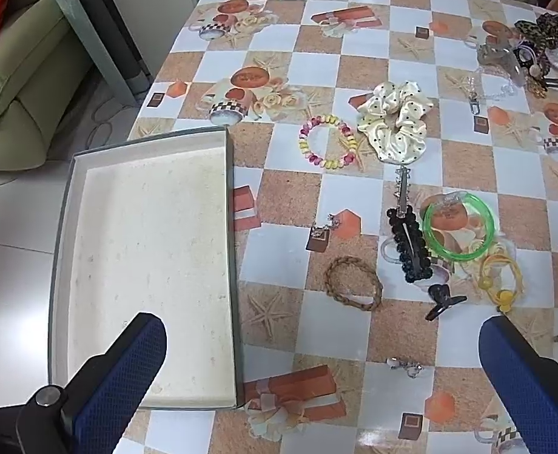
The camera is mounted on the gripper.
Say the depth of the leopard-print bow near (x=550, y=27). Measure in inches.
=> The camera is 16.3 in from the leopard-print bow near (x=550, y=27).
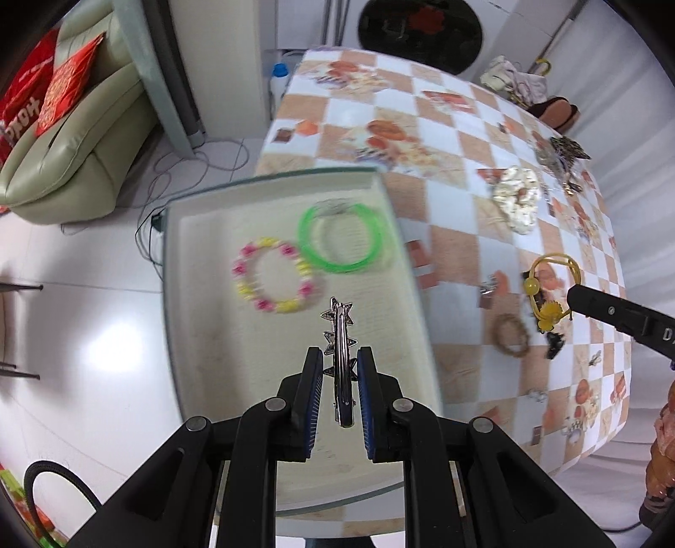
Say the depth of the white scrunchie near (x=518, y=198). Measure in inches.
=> The camera is 11.2 in from the white scrunchie near (x=518, y=198).
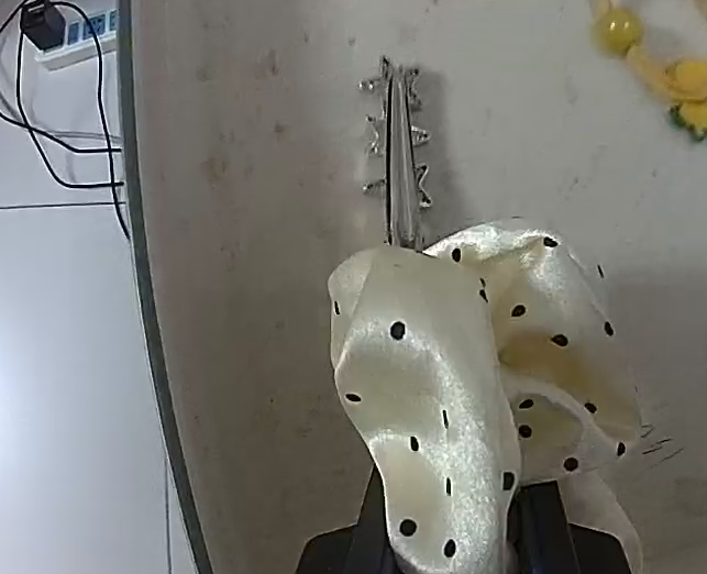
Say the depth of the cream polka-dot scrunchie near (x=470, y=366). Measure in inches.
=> The camera is 3.7 in from the cream polka-dot scrunchie near (x=470, y=366).
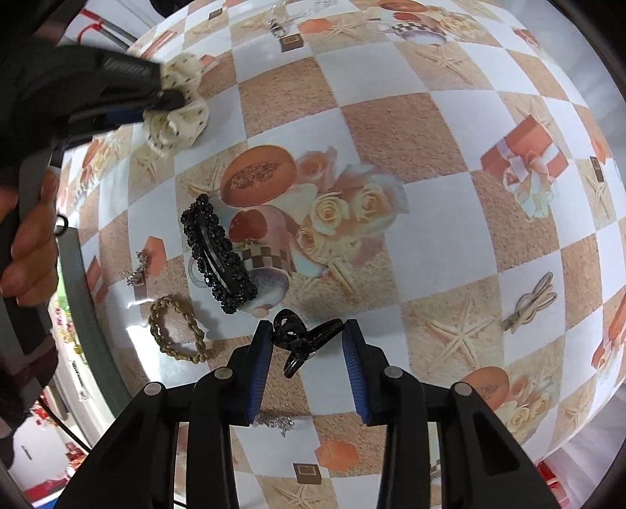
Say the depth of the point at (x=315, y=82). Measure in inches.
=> The camera is 5.4 in from the point at (x=315, y=82).
